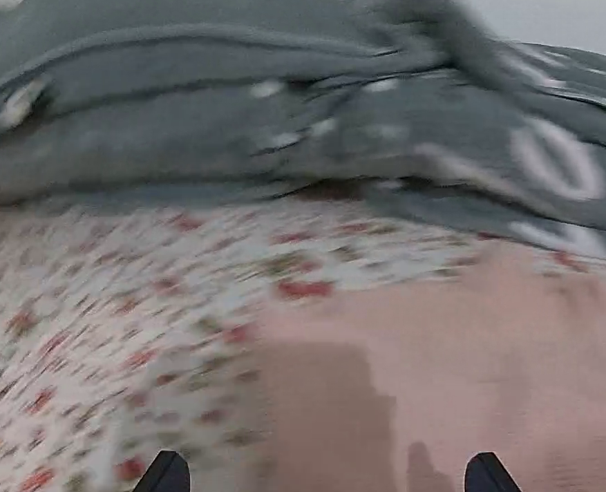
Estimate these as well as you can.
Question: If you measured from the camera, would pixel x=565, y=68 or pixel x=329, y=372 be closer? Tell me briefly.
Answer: Looks like pixel x=329, y=372.

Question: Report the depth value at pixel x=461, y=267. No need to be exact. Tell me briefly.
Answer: Pixel x=461, y=267 sits about 316 mm away.

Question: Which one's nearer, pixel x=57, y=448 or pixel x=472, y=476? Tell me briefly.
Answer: Pixel x=472, y=476 is nearer.

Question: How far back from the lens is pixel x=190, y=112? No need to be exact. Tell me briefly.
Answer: 364 mm from the camera.

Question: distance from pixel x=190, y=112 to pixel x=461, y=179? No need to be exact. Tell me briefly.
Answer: Looks like 244 mm.

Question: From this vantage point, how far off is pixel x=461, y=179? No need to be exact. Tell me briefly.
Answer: The camera is 351 mm from pixel x=461, y=179.

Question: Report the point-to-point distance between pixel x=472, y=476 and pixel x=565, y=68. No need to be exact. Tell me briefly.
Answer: That's roughly 513 mm.

